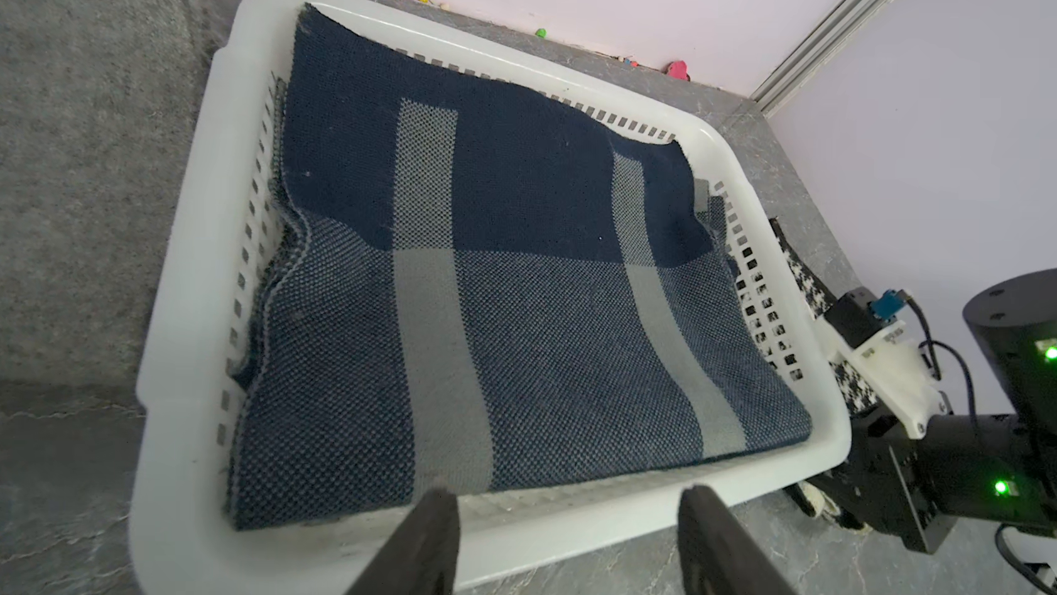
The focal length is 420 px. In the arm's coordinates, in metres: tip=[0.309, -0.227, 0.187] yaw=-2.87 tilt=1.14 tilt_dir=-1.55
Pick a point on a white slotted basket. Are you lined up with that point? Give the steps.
White slotted basket: at (176, 355)
Going straight down, the gripper lands at: (463, 534)
Error right in the picture ≈ -0.096 m
Error up in the picture ≈ 0.040 m
Picture right, in the arm's axes = (cos(yaw), sin(yaw)) = (cos(-2.87), sin(-2.87)) = (-0.963, -0.268)
Picture up, in the arm's axes = (-sin(yaw), cos(yaw)) = (0.268, -0.963)
Move = error right × picture right + error up × picture up = -0.096 × (-0.963, -0.268) + 0.040 × (0.268, -0.963) = (0.103, -0.013) m
New position = tip + move = (0.309, -0.227) + (0.103, -0.013) = (0.412, -0.240) m
Distance to move = √(0.103² + (-0.013)²) = 0.104 m
Lined up (within 0.02 m)? 0.104 ≥ 0.02, so no
